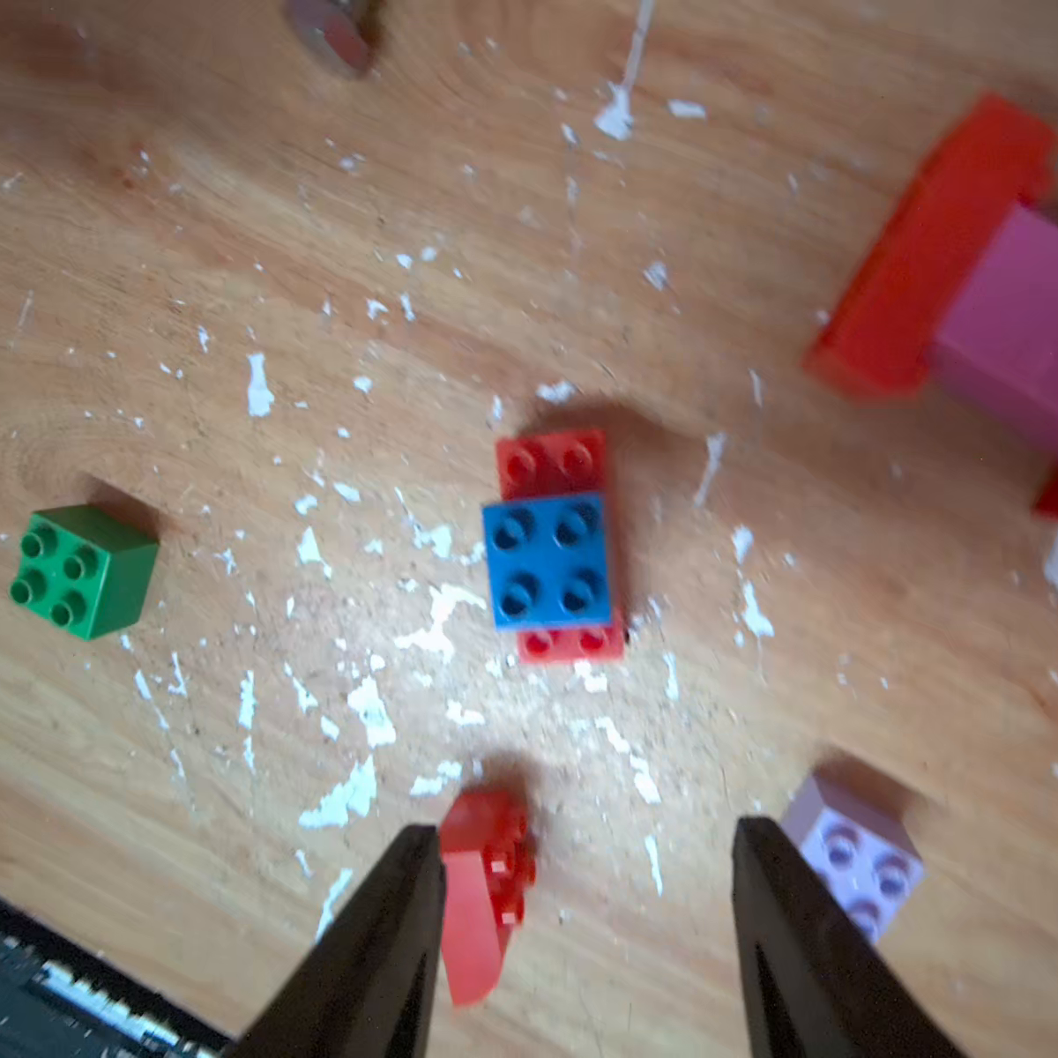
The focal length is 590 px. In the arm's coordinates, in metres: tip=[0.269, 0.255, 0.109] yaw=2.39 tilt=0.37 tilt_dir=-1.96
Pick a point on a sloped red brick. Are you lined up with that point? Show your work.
Sloped red brick: pixel (485, 878)
Going straight down, the gripper lands at: (632, 645)
Error right in the image ≈ -0.042 m
Error up in the image ≈ -0.059 m
Image right, in the arm's axes = (cos(yaw), sin(yaw)) = (cos(2.39), sin(2.39)) = (-0.731, 0.683)
Image up, in the arm's axes = (-sin(yaw), cos(yaw)) = (-0.683, -0.731)
Move = error right × image right + error up × image up = -0.042 × (-0.731, 0.683) + (-0.059) × (-0.683, -0.731) = (0.071, 0.014) m
Goal = tip + move = (0.269, 0.255) + (0.071, 0.014) = (0.340, 0.269) m
Length of the move = √(0.071² + 0.014²) = 0.072 m
Lined up (within 0.02 m)? 0.072 ≥ 0.02, so no
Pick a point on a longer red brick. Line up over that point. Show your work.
Longer red brick: pixel (553, 456)
Going straight down, the gripper lands at: (632, 645)
Error right in the image ≈ -0.022 m
Error up in the image ≈ 0.057 m
Image right, in the arm's axes = (cos(yaw), sin(yaw)) = (cos(2.39), sin(2.39)) = (-0.731, 0.683)
Image up, in the arm's axes = (-sin(yaw), cos(yaw)) = (-0.683, -0.731)
Move = error right × image right + error up × image up = -0.022 × (-0.731, 0.683) + 0.057 × (-0.683, -0.731) = (-0.023, -0.057) m
Goal = tip + move = (0.269, 0.255) + (-0.023, -0.057) = (0.246, 0.198) m
Length of the move = √((-0.023)² + (-0.057)²) = 0.061 m
Lined up already (within 0.02 m)? 0.061 ≥ 0.02, so no
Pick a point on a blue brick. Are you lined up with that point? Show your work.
Blue brick: pixel (553, 561)
Going straight down, the gripper lands at: (632, 645)
Error right in the image ≈ -0.019 m
Error up in the image ≈ 0.032 m
Image right, in the arm's axes = (cos(yaw), sin(yaw)) = (cos(2.39), sin(2.39)) = (-0.731, 0.683)
Image up, in the arm's axes = (-sin(yaw), cos(yaw)) = (-0.683, -0.731)
Move = error right × image right + error up × image up = -0.019 × (-0.731, 0.683) + 0.032 × (-0.683, -0.731) = (-0.008, -0.036) m
Goal = tip + move = (0.269, 0.255) + (-0.008, -0.036) = (0.261, 0.219) m
Length of the move = √((-0.008)² + (-0.036)²) = 0.037 m
Lined up (within 0.02 m)? 0.037 ≥ 0.02, so no
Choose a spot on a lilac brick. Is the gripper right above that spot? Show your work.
Lilac brick: pixel (854, 851)
Going straight down, the gripper lands at: (632, 645)
Error right in the image ≈ 0.066 m
Error up in the image ≈ -0.047 m
Image right, in the arm's axes = (cos(yaw), sin(yaw)) = (cos(2.39), sin(2.39)) = (-0.731, 0.683)
Image up, in the arm's axes = (-sin(yaw), cos(yaw)) = (-0.683, -0.731)
Move = error right × image right + error up × image up = 0.066 × (-0.731, 0.683) + (-0.047) × (-0.683, -0.731) = (-0.016, 0.079) m
Goal = tip + move = (0.269, 0.255) + (-0.016, 0.079) = (0.253, 0.334) m
Length of the move = √((-0.016)² + 0.079²) = 0.081 m
Lined up (within 0.02 m)? 0.081 ≥ 0.02, so no
